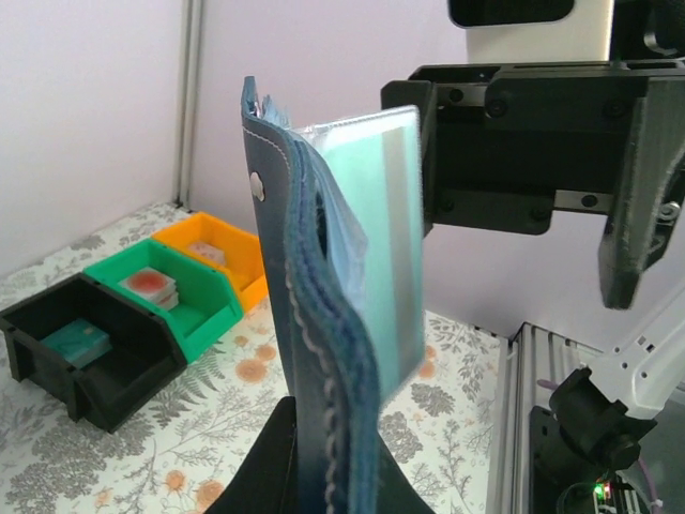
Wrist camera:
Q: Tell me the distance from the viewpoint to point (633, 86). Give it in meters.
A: 0.162 m
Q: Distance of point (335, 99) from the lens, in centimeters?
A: 78.7 cm
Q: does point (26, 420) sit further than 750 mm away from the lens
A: no
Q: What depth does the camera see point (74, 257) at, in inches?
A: 27.9 in
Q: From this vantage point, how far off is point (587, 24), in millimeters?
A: 170 mm
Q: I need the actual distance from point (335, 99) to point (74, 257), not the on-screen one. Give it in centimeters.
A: 50.1 cm
